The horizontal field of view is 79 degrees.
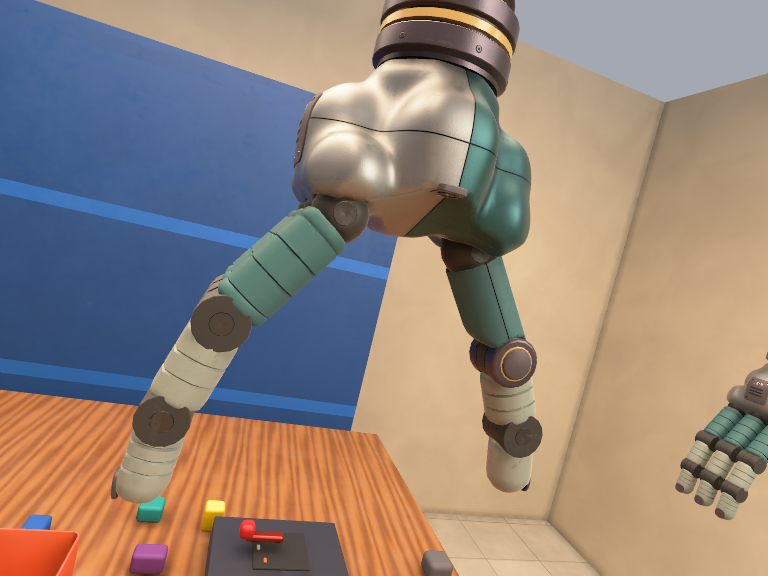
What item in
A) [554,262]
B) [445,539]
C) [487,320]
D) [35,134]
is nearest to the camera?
[487,320]

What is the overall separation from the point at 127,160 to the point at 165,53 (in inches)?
11.21

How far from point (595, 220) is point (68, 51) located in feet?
7.793

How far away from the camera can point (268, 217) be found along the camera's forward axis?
129.3cm

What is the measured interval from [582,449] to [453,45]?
9.068ft

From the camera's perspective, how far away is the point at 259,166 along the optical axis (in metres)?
1.268

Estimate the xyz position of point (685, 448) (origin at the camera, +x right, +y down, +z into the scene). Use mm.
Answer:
(1316, 701, 2033)

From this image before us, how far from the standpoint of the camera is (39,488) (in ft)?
2.576

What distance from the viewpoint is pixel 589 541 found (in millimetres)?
2411

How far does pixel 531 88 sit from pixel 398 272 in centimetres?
113.2

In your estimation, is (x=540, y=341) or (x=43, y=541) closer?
(x=43, y=541)

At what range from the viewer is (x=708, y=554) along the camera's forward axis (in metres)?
1.856

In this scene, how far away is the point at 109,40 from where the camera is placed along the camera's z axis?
1.134m

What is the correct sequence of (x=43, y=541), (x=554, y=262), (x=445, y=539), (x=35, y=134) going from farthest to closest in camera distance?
(x=554, y=262), (x=445, y=539), (x=35, y=134), (x=43, y=541)

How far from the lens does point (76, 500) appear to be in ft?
2.552

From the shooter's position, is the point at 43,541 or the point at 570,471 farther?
the point at 570,471

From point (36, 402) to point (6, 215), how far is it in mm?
457

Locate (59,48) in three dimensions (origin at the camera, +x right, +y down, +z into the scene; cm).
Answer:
(-77.3, -57.1, 110.9)

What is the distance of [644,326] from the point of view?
2364mm

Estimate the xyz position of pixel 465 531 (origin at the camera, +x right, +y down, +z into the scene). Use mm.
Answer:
(421, 1258, 2406)

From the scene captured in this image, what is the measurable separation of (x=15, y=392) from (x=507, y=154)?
1.283 m

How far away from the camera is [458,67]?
0.834ft

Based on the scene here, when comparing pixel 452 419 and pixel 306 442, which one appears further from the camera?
pixel 452 419
